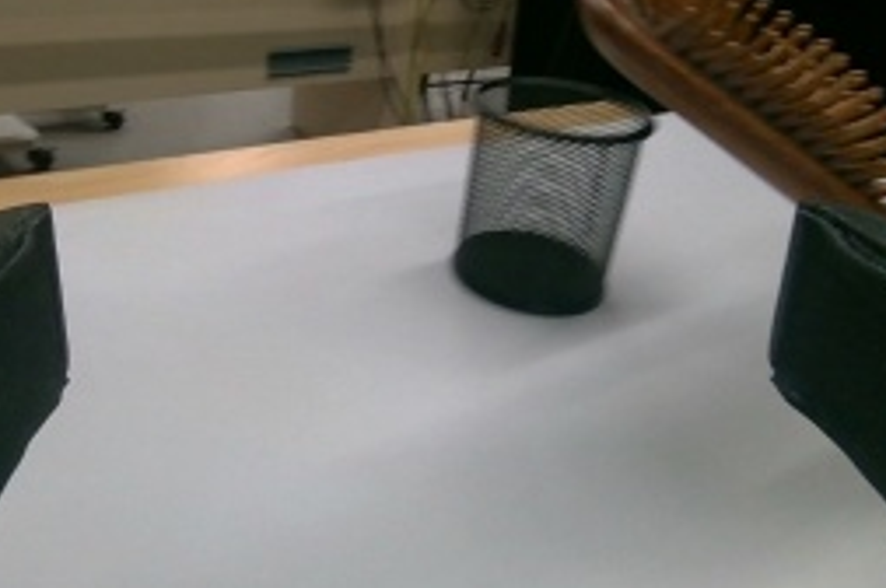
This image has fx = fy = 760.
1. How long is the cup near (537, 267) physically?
Approximately 126 millimeters.
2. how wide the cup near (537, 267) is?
Approximately 75 millimeters.
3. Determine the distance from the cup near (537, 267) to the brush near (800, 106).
Approximately 152 millimeters.
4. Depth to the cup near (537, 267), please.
Approximately 372 millimeters.
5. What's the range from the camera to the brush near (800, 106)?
Approximately 246 millimeters.
